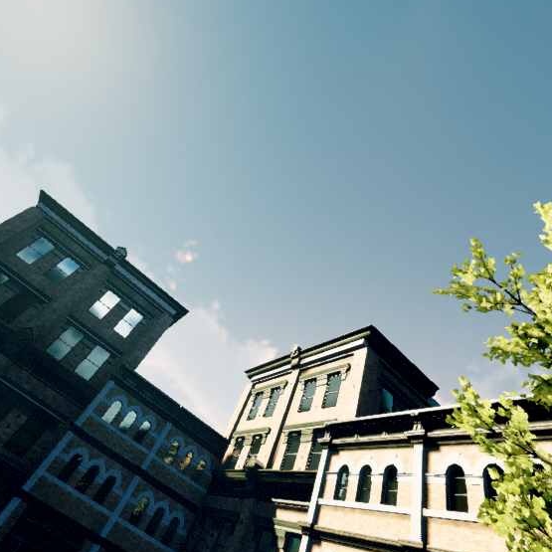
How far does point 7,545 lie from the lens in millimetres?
12922

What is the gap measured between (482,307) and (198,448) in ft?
58.8

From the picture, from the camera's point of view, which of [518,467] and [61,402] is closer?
[518,467]

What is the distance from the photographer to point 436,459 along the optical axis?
969 centimetres

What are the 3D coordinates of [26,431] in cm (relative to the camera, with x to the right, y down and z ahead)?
(-1184, 732, 1498)

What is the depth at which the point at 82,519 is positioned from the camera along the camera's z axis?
47.4ft

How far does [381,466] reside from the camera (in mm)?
10795

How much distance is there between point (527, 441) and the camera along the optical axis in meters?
5.01

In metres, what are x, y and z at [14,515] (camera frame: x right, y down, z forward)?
(-10.82, 9.88, 13.20)

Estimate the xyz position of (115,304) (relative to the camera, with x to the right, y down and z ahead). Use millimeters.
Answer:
(-10124, 1801, 19802)

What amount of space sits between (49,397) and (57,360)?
1.81 metres

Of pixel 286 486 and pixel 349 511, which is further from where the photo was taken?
pixel 286 486

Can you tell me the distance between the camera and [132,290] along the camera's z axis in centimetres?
2074

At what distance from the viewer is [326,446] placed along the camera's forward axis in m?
12.9

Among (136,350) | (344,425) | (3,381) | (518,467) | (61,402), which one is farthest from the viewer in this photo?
(136,350)

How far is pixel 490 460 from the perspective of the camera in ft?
28.2

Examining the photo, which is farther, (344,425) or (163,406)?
(163,406)

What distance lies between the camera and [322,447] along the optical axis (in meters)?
13.0

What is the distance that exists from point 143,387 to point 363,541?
13.3m

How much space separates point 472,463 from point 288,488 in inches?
316

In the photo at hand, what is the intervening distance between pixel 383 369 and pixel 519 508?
12.1 m

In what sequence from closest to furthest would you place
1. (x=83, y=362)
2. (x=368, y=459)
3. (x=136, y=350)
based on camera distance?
(x=368, y=459)
(x=83, y=362)
(x=136, y=350)

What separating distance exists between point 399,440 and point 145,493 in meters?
13.2
